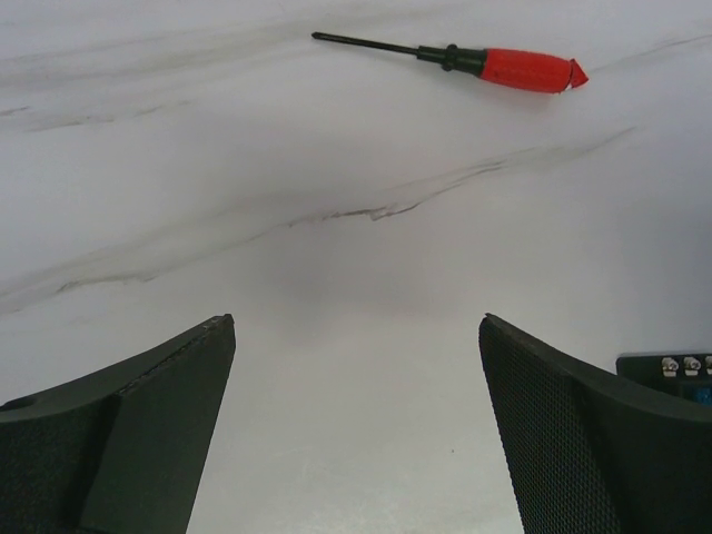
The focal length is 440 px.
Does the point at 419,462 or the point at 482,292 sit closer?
the point at 419,462

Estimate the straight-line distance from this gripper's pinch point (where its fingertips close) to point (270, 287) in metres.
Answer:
0.10

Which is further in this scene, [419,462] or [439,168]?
[439,168]

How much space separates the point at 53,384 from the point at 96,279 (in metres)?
0.06

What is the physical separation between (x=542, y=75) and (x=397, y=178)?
11.4 cm

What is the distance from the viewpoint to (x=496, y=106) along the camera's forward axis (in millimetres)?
286

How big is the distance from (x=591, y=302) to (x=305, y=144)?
7.94 inches

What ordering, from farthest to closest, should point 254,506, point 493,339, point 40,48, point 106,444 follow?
point 40,48 → point 254,506 → point 493,339 → point 106,444

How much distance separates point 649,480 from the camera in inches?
2.43

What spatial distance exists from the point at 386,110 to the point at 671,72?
0.700 ft

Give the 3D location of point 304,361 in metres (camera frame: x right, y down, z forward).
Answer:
(-0.029, 0.051, 0.241)

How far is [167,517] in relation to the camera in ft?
0.33

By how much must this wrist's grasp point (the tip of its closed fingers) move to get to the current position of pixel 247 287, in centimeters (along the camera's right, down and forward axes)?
(-5.5, -0.7, 9.5)

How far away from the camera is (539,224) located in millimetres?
274

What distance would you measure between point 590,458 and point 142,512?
90mm

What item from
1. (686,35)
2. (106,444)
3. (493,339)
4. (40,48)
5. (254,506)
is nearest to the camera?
(106,444)

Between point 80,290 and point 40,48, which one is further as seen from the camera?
point 40,48

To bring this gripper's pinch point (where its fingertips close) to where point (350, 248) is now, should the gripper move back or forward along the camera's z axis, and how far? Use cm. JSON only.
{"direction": "forward", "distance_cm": 10.6}

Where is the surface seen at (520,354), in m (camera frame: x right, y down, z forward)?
(0.042, 0.022, 0.112)

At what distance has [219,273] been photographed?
24.4cm

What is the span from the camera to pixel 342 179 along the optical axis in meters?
0.26

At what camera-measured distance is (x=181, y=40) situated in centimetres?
26.7

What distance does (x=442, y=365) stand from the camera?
0.821 ft

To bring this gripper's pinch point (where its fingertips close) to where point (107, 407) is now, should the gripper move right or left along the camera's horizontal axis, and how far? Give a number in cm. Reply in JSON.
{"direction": "left", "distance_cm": 3.9}

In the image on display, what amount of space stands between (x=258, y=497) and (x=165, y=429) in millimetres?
150

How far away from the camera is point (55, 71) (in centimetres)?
25.4

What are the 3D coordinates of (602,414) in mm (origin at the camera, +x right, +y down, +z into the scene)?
(42, 25, 73)
